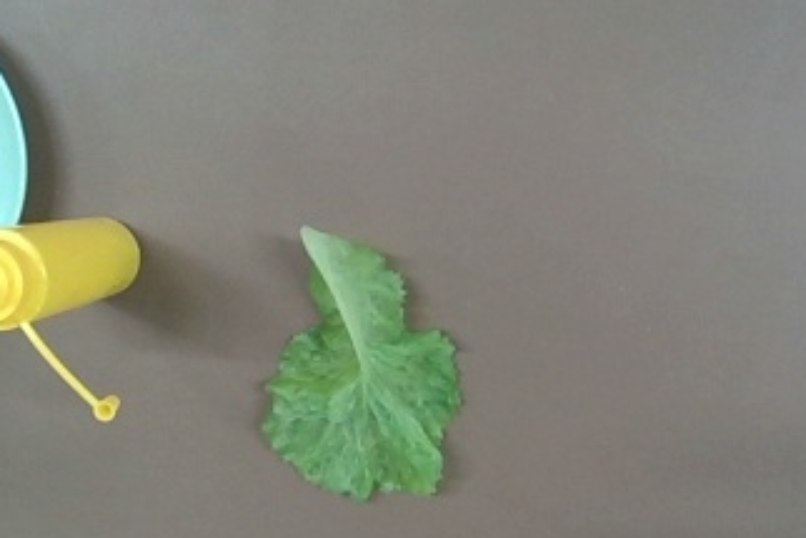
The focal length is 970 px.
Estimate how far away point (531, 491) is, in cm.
59.4
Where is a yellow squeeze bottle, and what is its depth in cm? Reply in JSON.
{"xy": [11, 279], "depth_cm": 43.1}
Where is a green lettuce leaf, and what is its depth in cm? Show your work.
Position in the image: (366, 396)
Edge pixels: (343, 493), (390, 270)
Size in the image = √((390 - 343)² + (493 - 270)²) = 228 px
Real size ≈ 14.0 cm
Depth = focal length · real size / size in the image = 970 · 14.0 / 228 = 59.6 cm
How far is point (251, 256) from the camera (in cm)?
57.7
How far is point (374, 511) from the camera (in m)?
0.599
